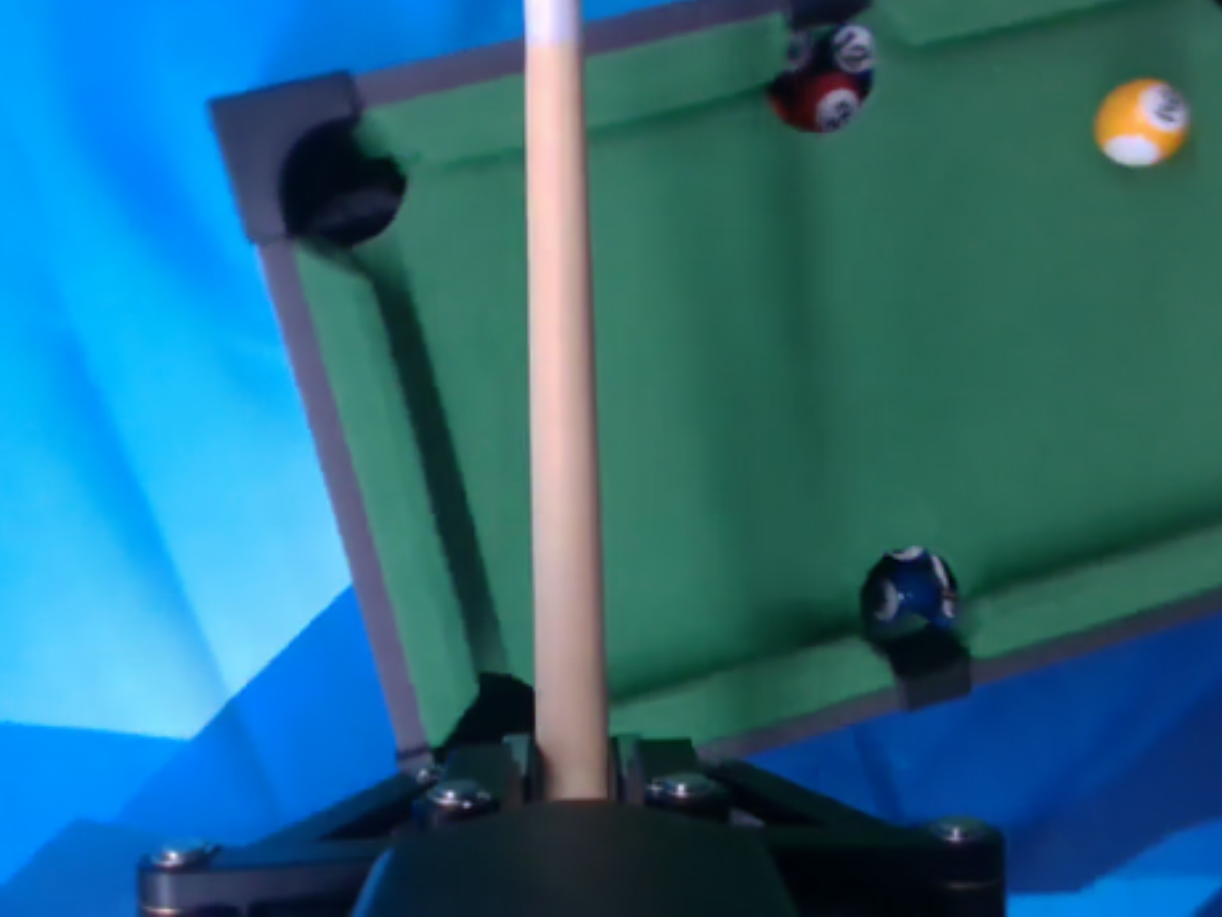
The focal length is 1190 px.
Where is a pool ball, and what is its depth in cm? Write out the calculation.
Pixel: (1143, 120)
Edge pixels: (1142, 80), (1142, 165)
Apparent span = 165 - 80 = 85 px
Physical span ≈ 2.5 cm
Distance = focal length * physical span / apparent span = 1190 * 2.5 / 85 = 35.0 cm
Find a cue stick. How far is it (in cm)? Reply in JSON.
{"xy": [571, 669], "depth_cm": 16.6}
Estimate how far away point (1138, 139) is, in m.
0.360
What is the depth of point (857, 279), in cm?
37.8
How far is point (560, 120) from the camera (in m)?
0.182
